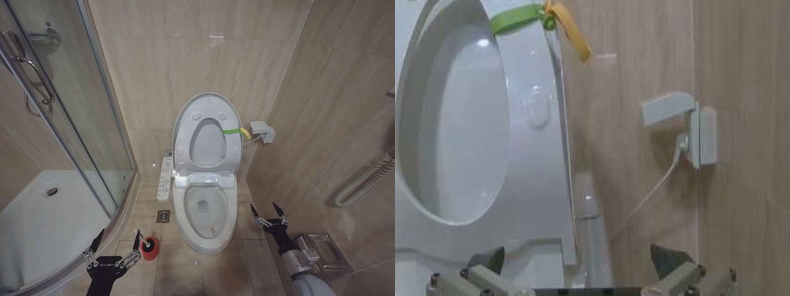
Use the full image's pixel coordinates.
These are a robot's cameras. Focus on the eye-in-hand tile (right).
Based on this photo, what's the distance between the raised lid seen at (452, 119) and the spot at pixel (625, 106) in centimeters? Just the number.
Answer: 45.5
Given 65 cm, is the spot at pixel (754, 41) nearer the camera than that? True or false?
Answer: True
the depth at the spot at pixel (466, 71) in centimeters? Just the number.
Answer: 54.5
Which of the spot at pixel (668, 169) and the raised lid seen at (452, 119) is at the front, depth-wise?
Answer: raised lid seen at (452, 119)
